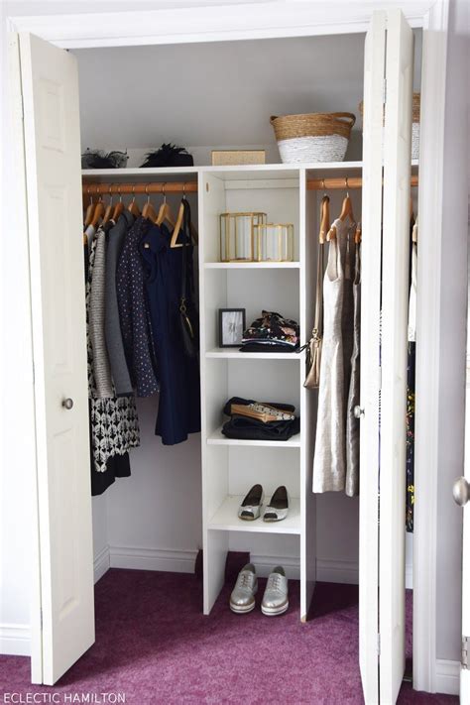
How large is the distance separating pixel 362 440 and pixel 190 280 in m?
1.23

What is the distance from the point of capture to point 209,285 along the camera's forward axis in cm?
329

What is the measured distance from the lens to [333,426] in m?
3.12

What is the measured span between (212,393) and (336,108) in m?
1.37

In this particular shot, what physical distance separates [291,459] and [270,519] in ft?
1.37

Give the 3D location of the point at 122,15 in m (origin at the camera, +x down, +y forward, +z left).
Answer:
(-1.11, 2.60, 0.37)

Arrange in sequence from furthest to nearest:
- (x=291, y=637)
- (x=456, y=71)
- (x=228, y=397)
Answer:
(x=228, y=397), (x=291, y=637), (x=456, y=71)

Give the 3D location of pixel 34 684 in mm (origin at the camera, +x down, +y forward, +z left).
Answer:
(1155, 2738, 698)

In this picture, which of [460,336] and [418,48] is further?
[418,48]

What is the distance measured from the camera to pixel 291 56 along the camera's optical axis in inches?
136

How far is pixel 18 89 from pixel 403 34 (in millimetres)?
1192

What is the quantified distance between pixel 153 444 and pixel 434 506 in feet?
5.29

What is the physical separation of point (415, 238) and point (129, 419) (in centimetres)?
146

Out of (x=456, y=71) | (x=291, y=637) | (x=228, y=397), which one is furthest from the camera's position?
(x=228, y=397)

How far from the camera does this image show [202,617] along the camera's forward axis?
3305 millimetres

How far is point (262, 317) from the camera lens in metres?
3.48

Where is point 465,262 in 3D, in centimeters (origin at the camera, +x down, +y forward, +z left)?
(-29, 251, -73)

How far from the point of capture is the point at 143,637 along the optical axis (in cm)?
313

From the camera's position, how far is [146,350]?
10.6 feet

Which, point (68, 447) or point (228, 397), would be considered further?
point (228, 397)

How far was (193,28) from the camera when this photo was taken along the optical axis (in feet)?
8.62

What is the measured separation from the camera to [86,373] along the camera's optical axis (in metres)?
2.90
